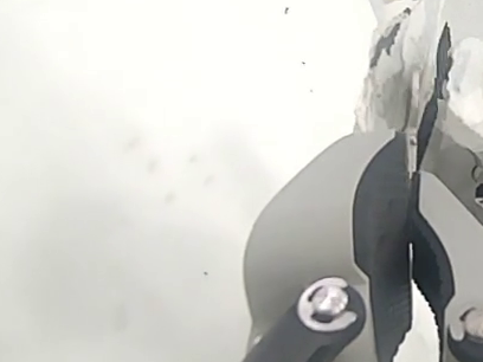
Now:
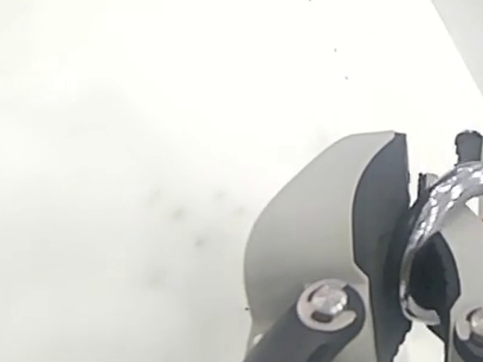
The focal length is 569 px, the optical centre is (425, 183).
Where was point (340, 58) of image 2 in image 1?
[304, 71]
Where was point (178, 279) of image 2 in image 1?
[134, 230]
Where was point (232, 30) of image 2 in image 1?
[212, 16]
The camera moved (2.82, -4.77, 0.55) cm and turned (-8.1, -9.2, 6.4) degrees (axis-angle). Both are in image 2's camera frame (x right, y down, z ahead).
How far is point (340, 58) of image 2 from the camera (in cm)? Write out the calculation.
Match in image 1: (304, 71)
Lens distortion: small
With the camera's turn undone = (304, 71) rotated by (8.1, 9.2, -6.4) degrees = (378, -2)
Parallax in y = -2 - 58 = -60 px
Pixels from centre = -2 - 183 = -185 px
Depth = (focal length · move down - pixels from centre · move ahead) / parallax = (569 · (-4.77) - (-185) · 0.55) / (-60) = (-2714.13 - (-101.75)) / (-60) = -2612.38 / (-60) = 43.5 cm
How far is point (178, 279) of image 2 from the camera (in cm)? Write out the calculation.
Match in image 1: (134, 230)
Lens distortion: small
With the camera's turn undone = (134, 230) rotated by (8.1, 9.2, -6.4) degrees = (245, 174)
Parallax in y = 174 - 279 = -105 px
Pixels from centre = 174 - 183 = -9 px
Depth = (focal length · move down - pixels from centre · move ahead) / parallax = (569 · (-4.77) - (-9) · 0.55) / (-105) = (-2714.13 - (-4.95)) / (-105) = -2709.18 / (-105) = 25.8 cm
